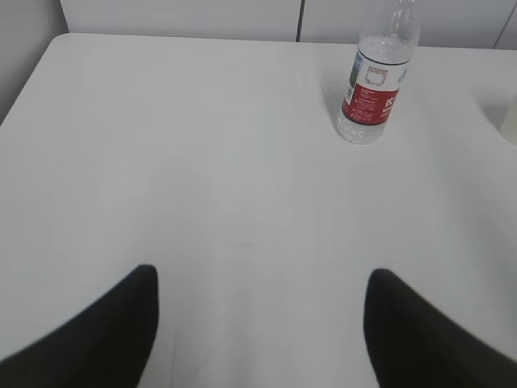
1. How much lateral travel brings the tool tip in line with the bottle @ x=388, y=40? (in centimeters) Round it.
Seen from the wrist camera, the bottle @ x=388, y=40 is offset from the fingertips by 13 cm right.
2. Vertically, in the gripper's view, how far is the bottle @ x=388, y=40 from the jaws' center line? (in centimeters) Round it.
The up/down offset of the bottle @ x=388, y=40 from the tool axis, in the end effector's frame, is 6 cm up.
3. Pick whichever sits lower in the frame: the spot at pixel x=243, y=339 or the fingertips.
The spot at pixel x=243, y=339 is lower in the frame.
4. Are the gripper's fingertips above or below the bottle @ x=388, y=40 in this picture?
In the picture, the gripper's fingertips are below the bottle @ x=388, y=40.
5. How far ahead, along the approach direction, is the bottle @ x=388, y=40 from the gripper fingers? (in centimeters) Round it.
Ignoring sideways offset, the bottle @ x=388, y=40 is ahead of the fingertips along the gripper's axis by 34 cm.
